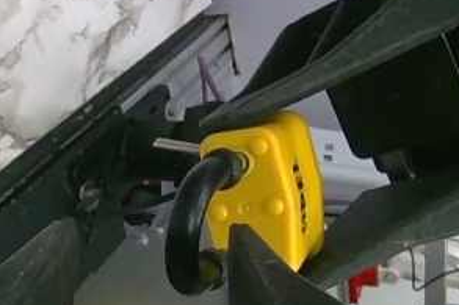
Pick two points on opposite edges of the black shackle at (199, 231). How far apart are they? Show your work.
Actual span ≈ 3.7 cm
Opposite edges: (188, 295), (213, 152)
Span in the image = √((213 - 188)² + (295 - 152)²) = 145 px
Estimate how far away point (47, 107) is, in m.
0.540
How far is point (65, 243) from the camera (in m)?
0.139
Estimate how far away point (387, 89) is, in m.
0.223
